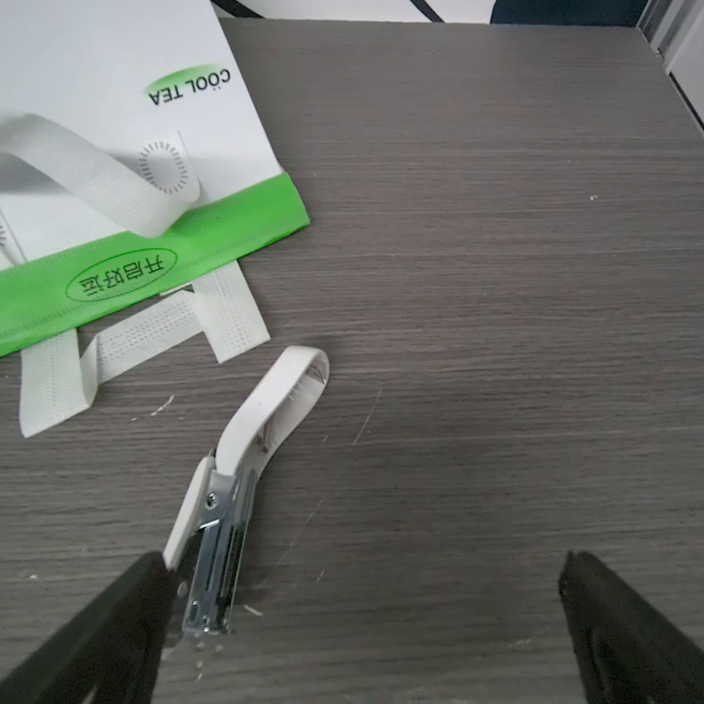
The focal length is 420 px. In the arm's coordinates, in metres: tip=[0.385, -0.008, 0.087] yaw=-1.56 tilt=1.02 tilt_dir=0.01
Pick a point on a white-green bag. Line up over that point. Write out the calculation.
White-green bag: pixel (63, 55)
Going straight down, the gripper lands at: (380, 587)
Error right in the picture ≈ -0.159 m
Error up in the picture ≈ 0.208 m
Picture right, in the arm's axes = (cos(yaw), sin(yaw)) = (cos(-1.56), sin(-1.56)) = (0.011, -1.000)
Picture up, in the arm's axes = (-sin(yaw), cos(yaw)) = (1.000, 0.011)
Move = error right · picture right + error up · picture up = -0.159 · (0.011, -1.000) + 0.208 · (1.000, 0.011) = (0.206, 0.161) m
Target = tip + move = (0.385, -0.008) + (0.206, 0.161) = (0.591, 0.153) m
Length of the move = √(0.206² + 0.161²) = 0.261 m
Lined up already (within 0.02 m)? 0.261 ≥ 0.02, so no
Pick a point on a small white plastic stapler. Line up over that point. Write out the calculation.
Small white plastic stapler: pixel (250, 448)
Going straight down, the gripper lands at: (380, 587)
Error right in the picture ≈ -0.053 m
Error up in the picture ≈ 0.044 m
Picture right, in the arm's axes = (cos(yaw), sin(yaw)) = (cos(-1.56), sin(-1.56)) = (0.011, -1.000)
Picture up, in the arm's axes = (-sin(yaw), cos(yaw)) = (1.000, 0.011)
Move = error right · picture right + error up · picture up = -0.053 · (0.011, -1.000) + 0.044 · (1.000, 0.011) = (0.043, 0.053) m
Target = tip + move = (0.385, -0.008) + (0.043, 0.053) = (0.428, 0.045) m
Length of the move = √(0.043² + 0.053²) = 0.068 m
Lined up already (within 0.02 m)? 0.068 ≥ 0.02, so no
